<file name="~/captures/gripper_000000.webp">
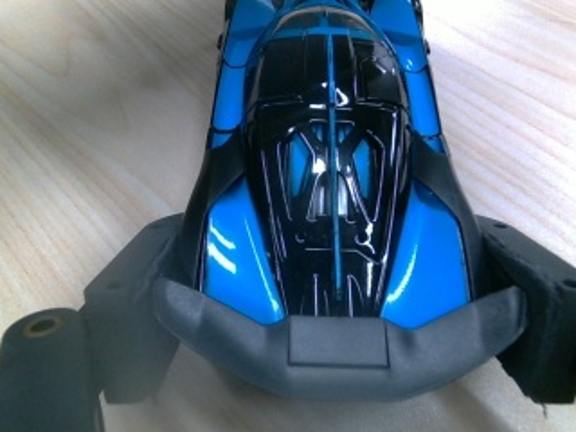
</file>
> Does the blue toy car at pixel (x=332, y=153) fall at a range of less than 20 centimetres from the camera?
Yes
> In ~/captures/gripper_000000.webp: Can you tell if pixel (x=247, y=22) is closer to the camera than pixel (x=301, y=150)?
No
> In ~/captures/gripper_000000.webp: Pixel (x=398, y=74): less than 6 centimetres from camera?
No
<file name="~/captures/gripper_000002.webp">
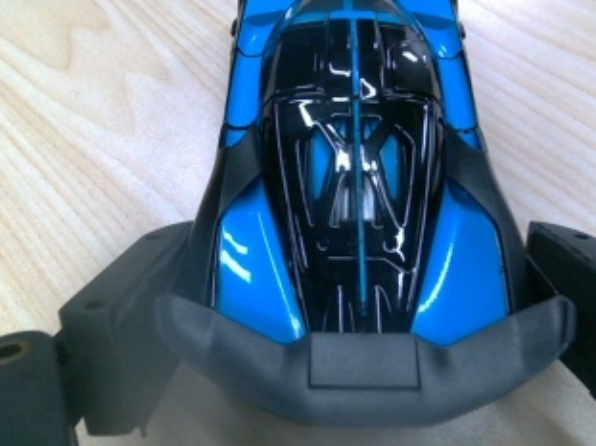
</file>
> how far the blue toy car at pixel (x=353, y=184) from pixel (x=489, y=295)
2.9 centimetres
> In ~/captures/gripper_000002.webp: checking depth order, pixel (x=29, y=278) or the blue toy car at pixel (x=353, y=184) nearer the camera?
The blue toy car at pixel (x=353, y=184)
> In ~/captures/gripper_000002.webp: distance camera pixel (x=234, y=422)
9.0 centimetres
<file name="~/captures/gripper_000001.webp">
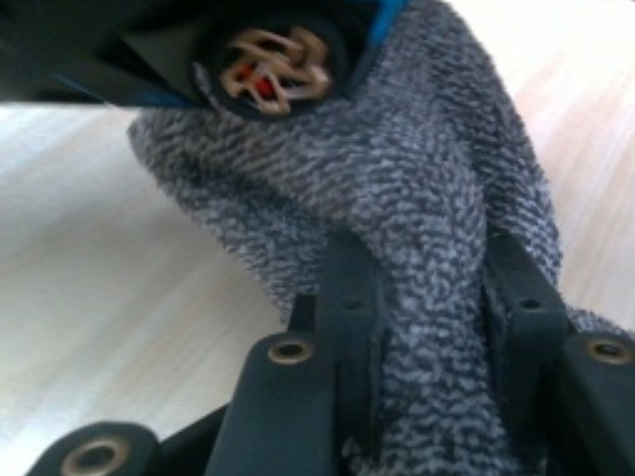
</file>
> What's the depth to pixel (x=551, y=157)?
21.3 centimetres
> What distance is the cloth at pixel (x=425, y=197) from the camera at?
8.7 centimetres
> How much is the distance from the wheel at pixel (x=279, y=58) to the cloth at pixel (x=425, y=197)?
3.2 centimetres
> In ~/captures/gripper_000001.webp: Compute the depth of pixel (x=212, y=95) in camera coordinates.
7.9 centimetres
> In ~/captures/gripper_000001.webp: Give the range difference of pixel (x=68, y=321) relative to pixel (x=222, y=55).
7.0 centimetres
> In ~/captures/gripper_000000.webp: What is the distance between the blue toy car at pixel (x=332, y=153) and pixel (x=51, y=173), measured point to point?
9.7 centimetres
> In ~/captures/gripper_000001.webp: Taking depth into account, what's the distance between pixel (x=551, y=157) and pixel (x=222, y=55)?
17.8 centimetres
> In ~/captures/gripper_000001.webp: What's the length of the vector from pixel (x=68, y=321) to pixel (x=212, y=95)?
9.0 centimetres
